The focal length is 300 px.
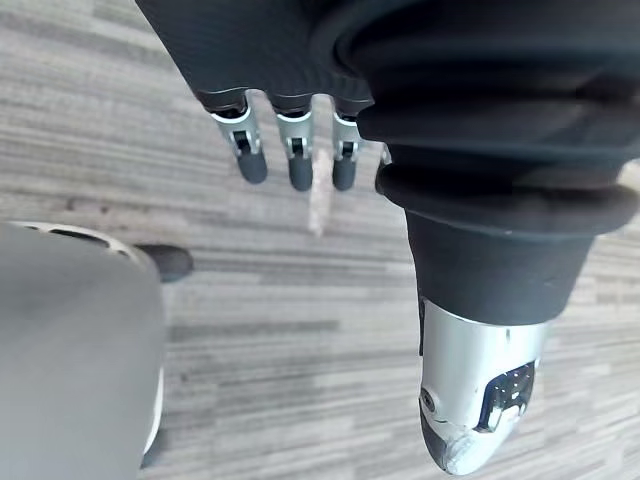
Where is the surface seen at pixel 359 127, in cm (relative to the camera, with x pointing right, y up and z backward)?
(0.8, 3.0, -7.6)

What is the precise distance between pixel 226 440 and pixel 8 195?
1.820ft

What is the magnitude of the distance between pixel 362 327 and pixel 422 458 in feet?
1.318

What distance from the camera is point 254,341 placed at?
0.610 meters

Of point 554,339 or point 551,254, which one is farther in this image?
point 554,339

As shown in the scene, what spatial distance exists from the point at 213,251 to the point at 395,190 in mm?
555

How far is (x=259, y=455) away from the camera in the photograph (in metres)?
0.612

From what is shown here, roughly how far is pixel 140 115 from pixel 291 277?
0.403 m

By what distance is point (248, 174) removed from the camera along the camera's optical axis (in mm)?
192

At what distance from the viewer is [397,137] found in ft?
0.208

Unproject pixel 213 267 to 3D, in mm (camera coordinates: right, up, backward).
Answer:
(-219, -35, -577)

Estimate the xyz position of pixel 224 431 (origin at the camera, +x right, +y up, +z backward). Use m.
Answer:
(-0.201, -0.352, -0.586)

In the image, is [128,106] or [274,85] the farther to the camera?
[128,106]

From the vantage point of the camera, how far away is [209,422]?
575mm

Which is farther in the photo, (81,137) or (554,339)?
(554,339)

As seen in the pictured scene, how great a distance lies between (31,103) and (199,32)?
2.011 ft

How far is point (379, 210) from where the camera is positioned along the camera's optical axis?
2.428 ft

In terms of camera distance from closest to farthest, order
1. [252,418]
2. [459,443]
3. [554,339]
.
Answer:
[459,443]
[252,418]
[554,339]

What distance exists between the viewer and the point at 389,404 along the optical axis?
0.747 m

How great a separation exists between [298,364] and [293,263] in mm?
217

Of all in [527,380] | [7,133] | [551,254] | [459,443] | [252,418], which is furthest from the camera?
[252,418]

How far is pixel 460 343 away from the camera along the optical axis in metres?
0.080

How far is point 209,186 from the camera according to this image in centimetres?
57.5
